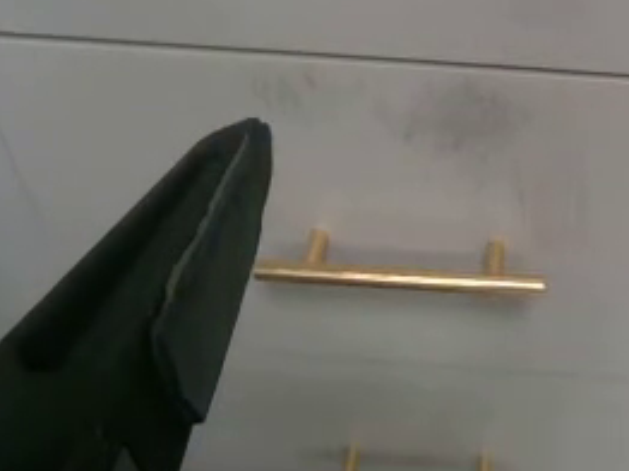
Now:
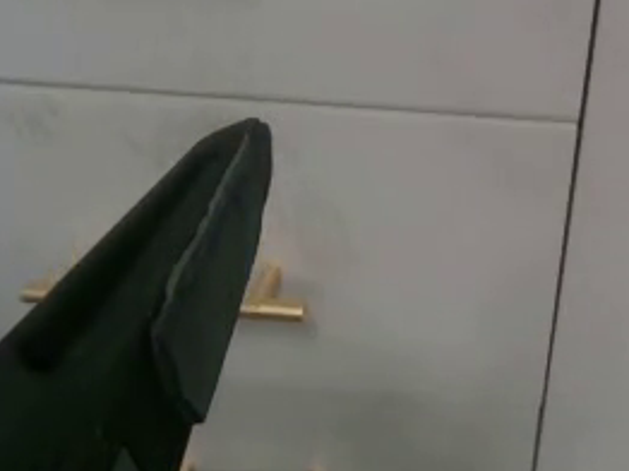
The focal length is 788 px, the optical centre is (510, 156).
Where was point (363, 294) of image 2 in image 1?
[582, 272]
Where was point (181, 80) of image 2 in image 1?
[452, 49]
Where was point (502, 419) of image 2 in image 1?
out of view
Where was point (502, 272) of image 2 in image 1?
out of view
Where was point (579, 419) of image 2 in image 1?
out of view
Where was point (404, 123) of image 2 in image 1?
out of view
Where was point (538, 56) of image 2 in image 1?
out of view
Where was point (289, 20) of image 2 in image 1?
out of view
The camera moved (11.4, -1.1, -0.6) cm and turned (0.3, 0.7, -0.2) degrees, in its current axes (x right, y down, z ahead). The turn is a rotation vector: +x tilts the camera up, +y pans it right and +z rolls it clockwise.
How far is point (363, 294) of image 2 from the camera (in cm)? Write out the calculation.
Same point in image 1: (582, 272)
Lens distortion: small
Corrected for the turn = (582, 272) rotated by (-0.3, -0.7, 0.2) degrees = (572, 276)
Parallax in x = 572 - 363 = 209 px
Pixels from centre = 572 - 510 = 62 px
Depth = (focal length · move right - pixels from centre · move ahead) / parallax = (788 · 11.4 - 62 · (-0.6)) / 209 = (8983.2 - (-37.2)) / 209 = 9020.4 / 209 = 43.2 cm
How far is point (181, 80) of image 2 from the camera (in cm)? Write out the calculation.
Same point in image 1: (452, 49)
Lens distortion: small
Corrected for the turn = (452, 49) rotated by (-0.3, -0.7, 0.2) degrees = (443, 53)
Parallax in x = 443 - 181 = 262 px
Pixels from centre = 443 - 510 = -67 px
Depth = (focal length · move right - pixels from centre · move ahead) / parallax = (788 · 11.4 - (-67) · (-0.6)) / 262 = (8983.2 - 40.2) / 262 = 8943 / 262 = 34.1 cm
